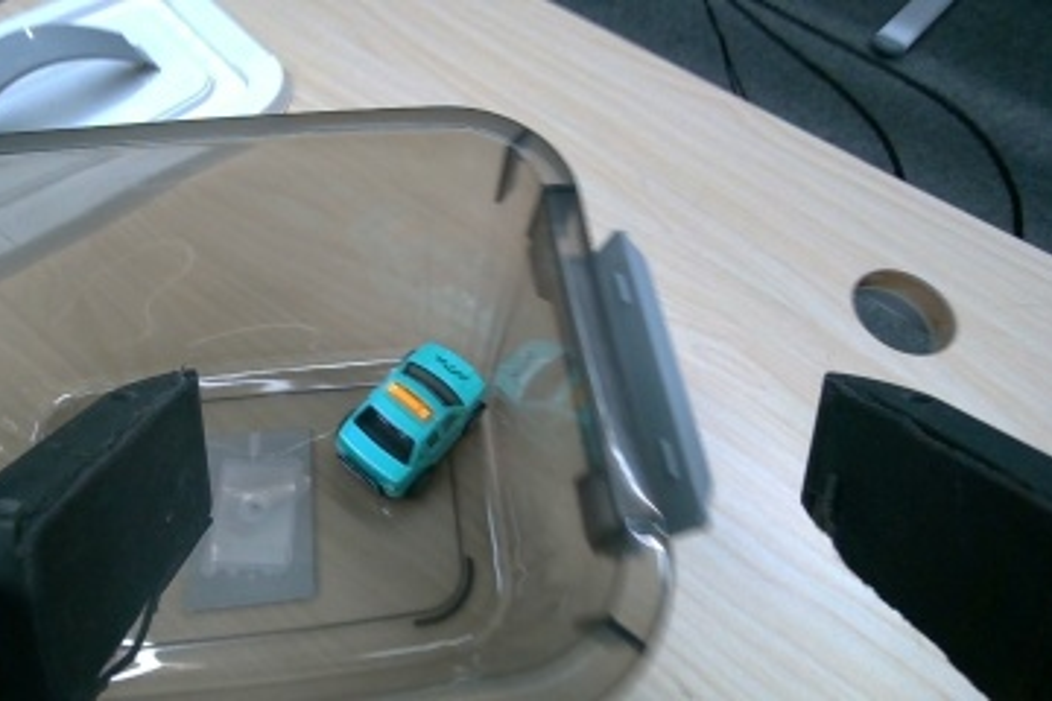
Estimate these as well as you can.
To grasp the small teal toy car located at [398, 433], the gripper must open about 3.7 cm.
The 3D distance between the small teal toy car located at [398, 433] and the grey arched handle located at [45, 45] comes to 28.5 cm.
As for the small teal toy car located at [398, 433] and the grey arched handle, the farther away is the grey arched handle.
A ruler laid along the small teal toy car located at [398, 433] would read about 6.2 cm.
